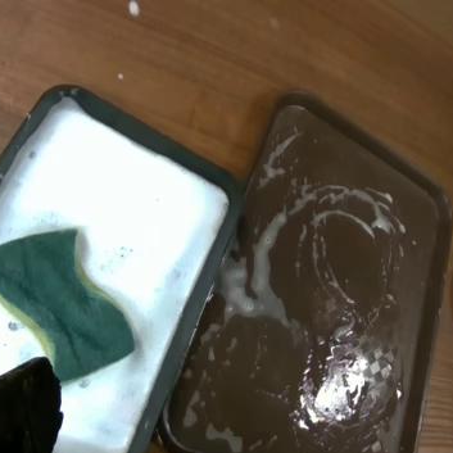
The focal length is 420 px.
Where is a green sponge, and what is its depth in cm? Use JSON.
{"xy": [62, 302], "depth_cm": 30.2}
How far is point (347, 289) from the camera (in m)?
0.465
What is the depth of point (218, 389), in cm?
37.3
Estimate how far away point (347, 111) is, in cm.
53.0
